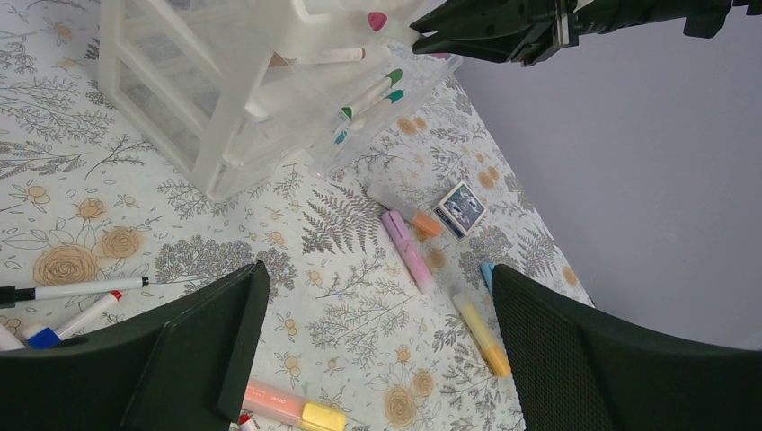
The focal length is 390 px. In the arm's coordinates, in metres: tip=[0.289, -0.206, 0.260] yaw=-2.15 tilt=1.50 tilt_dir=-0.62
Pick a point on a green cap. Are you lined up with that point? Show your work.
Green cap: at (395, 75)
Going straight down, the gripper lands at: (218, 387)
Offset right in the image ≈ 0.078 m
Offset up in the image ≈ 0.301 m
Image right, in the arm's axes = (cos(yaw), sin(yaw)) = (cos(-2.15), sin(-2.15)) = (-0.547, -0.837)
Image up, in the arm's axes = (-sin(yaw), cos(yaw)) = (0.837, -0.547)
Move = offset right × image right + offset up × image up = 0.078 × (-0.547, -0.837) + 0.301 × (0.837, -0.547) = (0.209, -0.230) m
Goal = tip + move = (0.289, -0.206) + (0.209, -0.230) = (0.498, -0.436) m
Length of the move = √(0.209² + (-0.230)²) = 0.311 m
Lined up (within 0.02 m)? 0.311 ≥ 0.02, so no
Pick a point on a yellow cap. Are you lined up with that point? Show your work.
Yellow cap: at (318, 412)
Going straight down, the gripper lands at: (218, 387)
Offset right in the image ≈ 0.085 m
Offset up in the image ≈ -0.014 m
Image right, in the arm's axes = (cos(yaw), sin(yaw)) = (cos(-2.15), sin(-2.15)) = (-0.547, -0.837)
Image up, in the arm's axes = (-sin(yaw), cos(yaw)) = (0.837, -0.547)
Move = offset right × image right + offset up × image up = 0.085 × (-0.547, -0.837) + (-0.014) × (0.837, -0.547) = (-0.058, -0.063) m
Goal = tip + move = (0.289, -0.206) + (-0.058, -0.063) = (0.231, -0.269) m
Length of the move = √((-0.058)² + (-0.063)²) = 0.086 m
Lined up (within 0.02 m)? 0.086 ≥ 0.02, so no
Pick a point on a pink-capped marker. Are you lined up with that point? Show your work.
Pink-capped marker: at (393, 222)
Going straight down, the gripper lands at: (218, 387)
Offset right in the image ≈ 0.166 m
Offset up in the image ≈ 0.220 m
Image right, in the arm's axes = (cos(yaw), sin(yaw)) = (cos(-2.15), sin(-2.15)) = (-0.547, -0.837)
Image up, in the arm's axes = (-sin(yaw), cos(yaw)) = (0.837, -0.547)
Move = offset right × image right + offset up × image up = 0.166 × (-0.547, -0.837) + 0.220 × (0.837, -0.547) = (0.093, -0.259) m
Goal = tip + move = (0.289, -0.206) + (0.093, -0.259) = (0.382, -0.465) m
Length of the move = √(0.093² + (-0.259)²) = 0.275 m
Lined up (within 0.02 m)? 0.275 ≥ 0.02, so no
